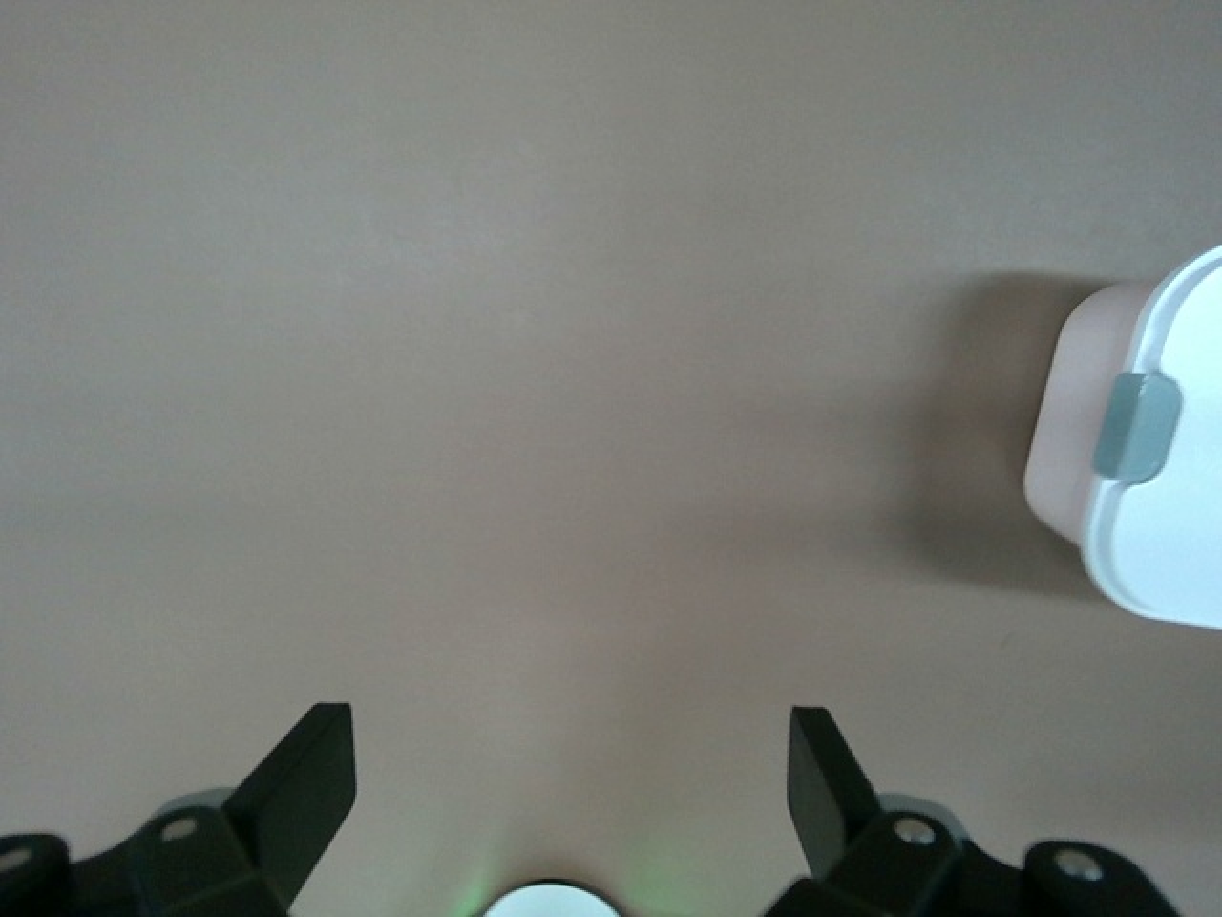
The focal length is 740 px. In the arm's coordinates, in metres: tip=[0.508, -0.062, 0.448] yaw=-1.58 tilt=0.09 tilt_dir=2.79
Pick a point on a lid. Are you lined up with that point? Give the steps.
Lid: pixel (1152, 533)
Spot straight below the gripper: (621, 447)
Offset right in the image ≈ 0.331 m
Offset up in the image ≈ -0.037 m
Image right, in the arm's axes = (cos(yaw), sin(yaw)) = (cos(-1.58), sin(-1.58)) = (-0.009, -1.000)
Image up, in the arm's axes = (-sin(yaw), cos(yaw)) = (1.000, -0.009)
Move = offset right * image right + offset up * image up = 0.331 * (-0.009, -1.000) + (-0.037) * (1.000, -0.009) = (-0.040, -0.331) m
New position = tip + move = (0.508, -0.062) + (-0.040, -0.331) = (0.468, -0.393) m
Length of the move = sqrt((-0.040)^2 + (-0.331)^2) = 0.333 m
Lined up (within 0.02 m)? 0.333 >= 0.02, so no
